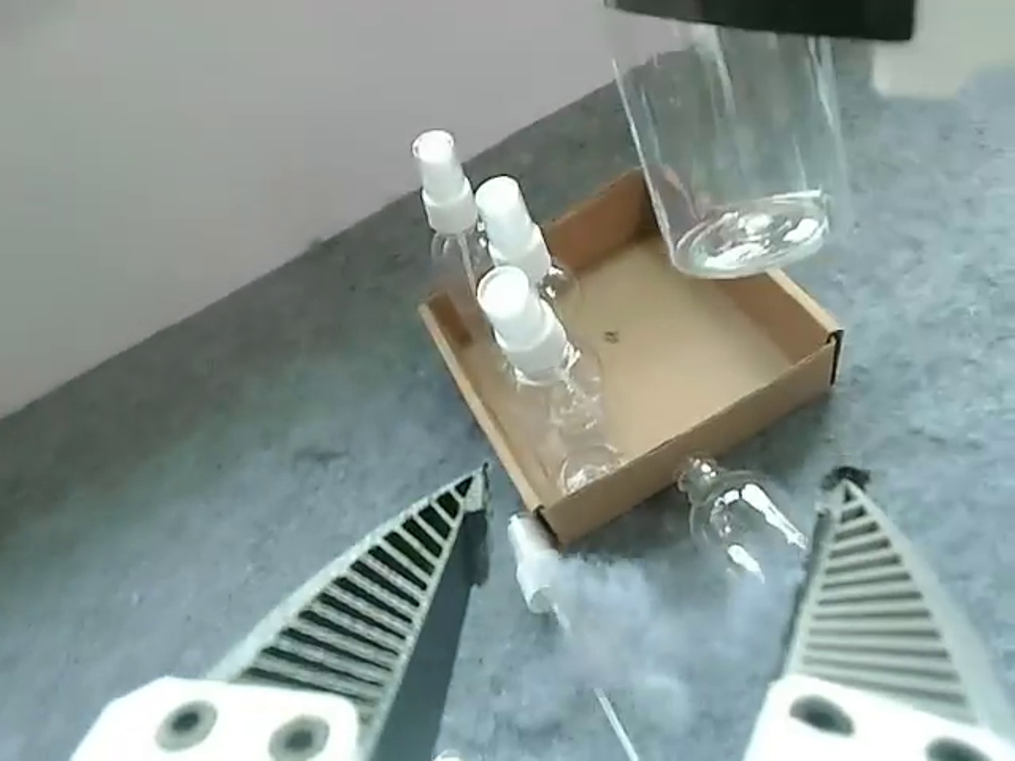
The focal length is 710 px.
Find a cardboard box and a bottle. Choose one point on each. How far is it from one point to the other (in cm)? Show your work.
Cardboard box: at (706, 360), depth: about 35.5 cm
Bottle: at (746, 522), depth: about 30.5 cm
Difference across the image: about 7.0 cm
Depth difference = 35.5 - 30.5 = 5.0 cm
Straight-line distance = sqrt(difference across the image^2 + depth difference^2) = sqrt(7.0^2 + 5.0^2) = 8.6 cm
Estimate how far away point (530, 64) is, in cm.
50.9
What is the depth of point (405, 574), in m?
0.107
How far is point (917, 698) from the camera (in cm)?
7.3
